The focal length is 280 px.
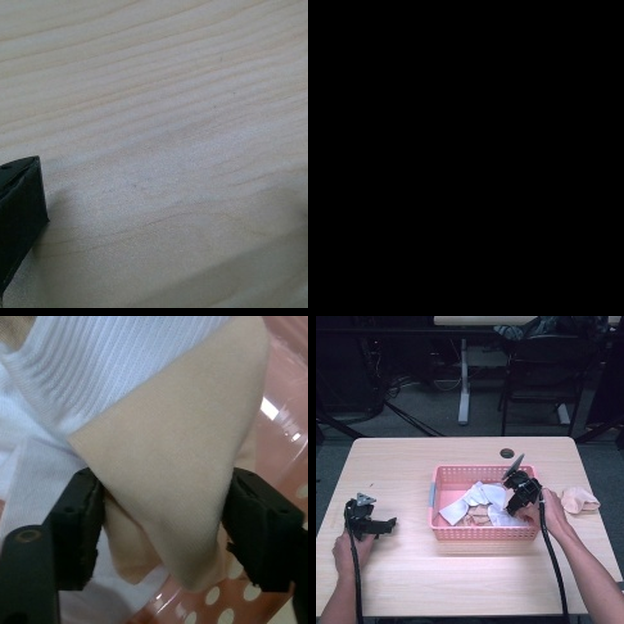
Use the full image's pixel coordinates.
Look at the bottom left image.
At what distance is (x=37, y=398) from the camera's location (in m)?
0.091

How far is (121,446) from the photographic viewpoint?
0.251 ft

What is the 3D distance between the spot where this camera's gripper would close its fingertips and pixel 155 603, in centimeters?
7.0

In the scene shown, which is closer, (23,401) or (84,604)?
(23,401)

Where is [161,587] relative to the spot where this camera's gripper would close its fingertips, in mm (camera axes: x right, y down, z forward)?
(1, 53, 28)

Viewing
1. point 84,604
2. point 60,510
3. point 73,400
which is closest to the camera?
point 60,510

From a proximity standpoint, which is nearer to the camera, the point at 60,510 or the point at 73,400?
the point at 60,510

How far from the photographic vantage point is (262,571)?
0.237ft

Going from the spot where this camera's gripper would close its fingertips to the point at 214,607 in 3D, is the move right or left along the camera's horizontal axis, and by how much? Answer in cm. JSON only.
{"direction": "right", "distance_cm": 2.3}

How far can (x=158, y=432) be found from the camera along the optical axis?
7.7 cm

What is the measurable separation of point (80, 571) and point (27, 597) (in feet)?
0.075

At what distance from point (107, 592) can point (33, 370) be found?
103 mm

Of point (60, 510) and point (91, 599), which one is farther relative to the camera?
point (91, 599)

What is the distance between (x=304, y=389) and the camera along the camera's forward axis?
0.138 metres

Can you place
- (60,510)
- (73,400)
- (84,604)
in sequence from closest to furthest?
1. (60,510)
2. (73,400)
3. (84,604)

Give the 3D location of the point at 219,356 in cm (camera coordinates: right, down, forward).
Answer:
(1.9, -3.2, 8.0)

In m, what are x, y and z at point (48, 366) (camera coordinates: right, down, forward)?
(-0.035, -0.034, 0.090)

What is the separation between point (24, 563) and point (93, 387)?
0.221ft

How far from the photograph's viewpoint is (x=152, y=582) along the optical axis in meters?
0.135

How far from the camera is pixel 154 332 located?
107 millimetres

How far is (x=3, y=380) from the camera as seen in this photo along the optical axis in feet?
0.314

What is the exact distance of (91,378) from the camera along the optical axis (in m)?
0.101

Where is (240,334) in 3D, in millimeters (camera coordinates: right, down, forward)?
(26, -40, 84)

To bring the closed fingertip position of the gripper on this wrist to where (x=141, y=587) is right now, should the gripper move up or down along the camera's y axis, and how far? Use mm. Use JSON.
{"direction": "down", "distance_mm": 50}

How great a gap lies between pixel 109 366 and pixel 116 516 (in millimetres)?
57

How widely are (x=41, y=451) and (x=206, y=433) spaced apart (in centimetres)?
6.5
